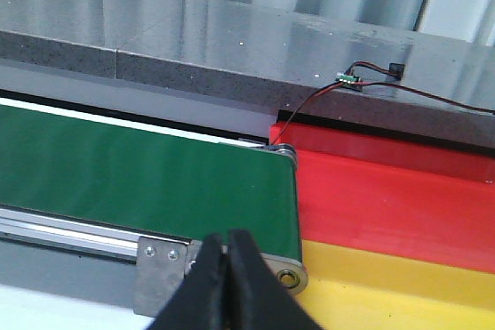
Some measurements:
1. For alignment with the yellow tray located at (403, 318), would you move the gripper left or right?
For alignment with the yellow tray located at (403, 318), the direction of travel is right.
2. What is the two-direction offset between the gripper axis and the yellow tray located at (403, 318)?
Aligning the claw with the yellow tray located at (403, 318) in the gripper frame takes 138 mm to the right and 178 mm down.
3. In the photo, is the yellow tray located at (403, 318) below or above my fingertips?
The yellow tray located at (403, 318) appears below the fingertips in the photo.
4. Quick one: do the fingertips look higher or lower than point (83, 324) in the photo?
In the photo, the fingertips appear higher than point (83, 324).
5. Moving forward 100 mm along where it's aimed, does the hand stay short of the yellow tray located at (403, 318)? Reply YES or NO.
YES.
